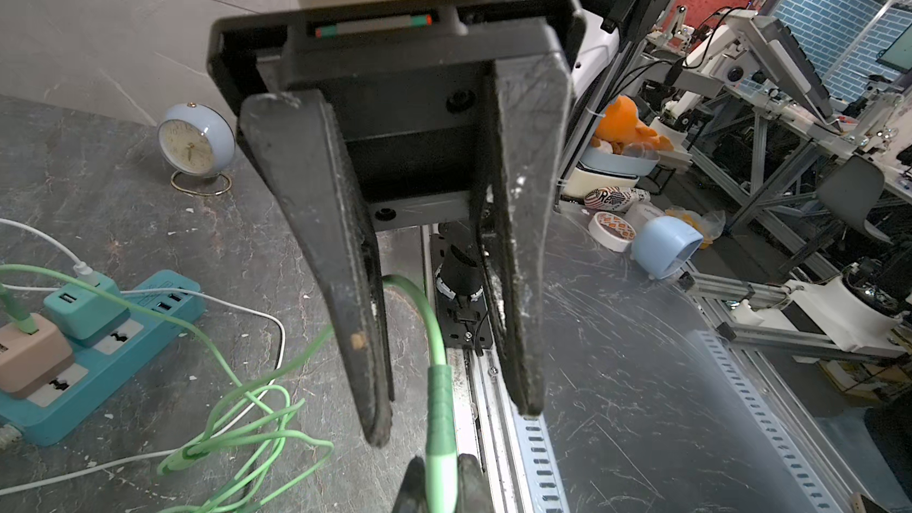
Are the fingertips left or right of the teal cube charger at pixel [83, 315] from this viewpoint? Right
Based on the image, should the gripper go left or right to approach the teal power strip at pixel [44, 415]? Left
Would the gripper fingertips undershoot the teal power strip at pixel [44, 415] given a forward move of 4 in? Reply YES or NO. YES
